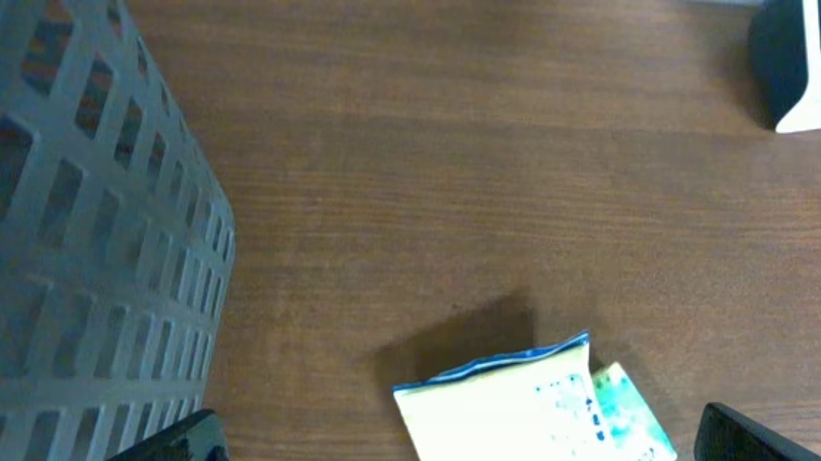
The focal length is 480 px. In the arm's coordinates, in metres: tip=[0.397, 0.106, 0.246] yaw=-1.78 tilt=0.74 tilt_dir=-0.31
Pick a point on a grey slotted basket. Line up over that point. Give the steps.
Grey slotted basket: pixel (115, 219)
Spot straight below the gripper: (429, 412)
Offset right in the image ≈ -0.131 m
Offset up in the image ≈ 0.074 m
Image right, in the arm's axes = (cos(yaw), sin(yaw)) = (cos(-1.78), sin(-1.78)) = (-0.208, -0.978)
Image up, in the arm's axes = (-sin(yaw), cos(yaw)) = (0.978, -0.208)
Move = offset right · image right + offset up · image up = -0.131 · (-0.208, -0.978) + 0.074 · (0.978, -0.208) = (0.100, 0.113) m
New position = tip + move = (0.397, 0.106) + (0.100, 0.113) = (0.497, 0.219) m
Distance to move = √(0.100² + 0.113²) = 0.151 m
Lined up before the move (within 0.02 m)? 0.151 ≥ 0.02, so no
